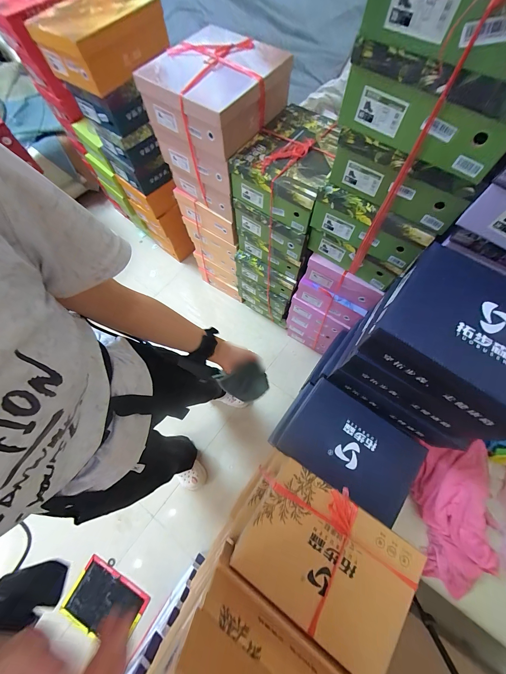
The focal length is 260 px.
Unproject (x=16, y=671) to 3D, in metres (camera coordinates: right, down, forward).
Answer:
(-0.132, 0.187, 0.143)

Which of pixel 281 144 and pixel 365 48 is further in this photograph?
pixel 281 144

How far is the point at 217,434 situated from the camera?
1.24 meters

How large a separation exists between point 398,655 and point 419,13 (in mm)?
1686

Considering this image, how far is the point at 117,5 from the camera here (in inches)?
29.48

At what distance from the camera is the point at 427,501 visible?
738 mm

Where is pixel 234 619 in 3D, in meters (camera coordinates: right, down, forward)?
(-0.028, 0.428, 0.386)

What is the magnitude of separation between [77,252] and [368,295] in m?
0.77

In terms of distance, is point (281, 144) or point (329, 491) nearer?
point (329, 491)

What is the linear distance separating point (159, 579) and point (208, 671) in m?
0.91

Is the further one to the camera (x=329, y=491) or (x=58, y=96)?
(x=58, y=96)

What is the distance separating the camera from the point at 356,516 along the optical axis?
515 mm

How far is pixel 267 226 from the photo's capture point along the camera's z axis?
32.65 inches

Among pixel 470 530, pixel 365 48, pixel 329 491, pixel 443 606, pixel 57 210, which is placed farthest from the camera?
pixel 443 606

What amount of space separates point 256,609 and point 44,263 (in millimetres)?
618

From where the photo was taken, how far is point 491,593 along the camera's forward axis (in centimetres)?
72.7

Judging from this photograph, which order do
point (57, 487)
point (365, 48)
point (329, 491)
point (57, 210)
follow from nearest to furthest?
point (57, 210) → point (57, 487) → point (365, 48) → point (329, 491)

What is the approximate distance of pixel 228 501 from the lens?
1.18m

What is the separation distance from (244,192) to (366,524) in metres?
0.90

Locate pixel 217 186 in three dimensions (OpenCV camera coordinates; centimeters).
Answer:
(-11.5, -48.8, 82.6)

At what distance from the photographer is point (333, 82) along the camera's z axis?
103.3cm

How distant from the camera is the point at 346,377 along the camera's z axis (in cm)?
64.8

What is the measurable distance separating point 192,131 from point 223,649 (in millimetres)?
1045
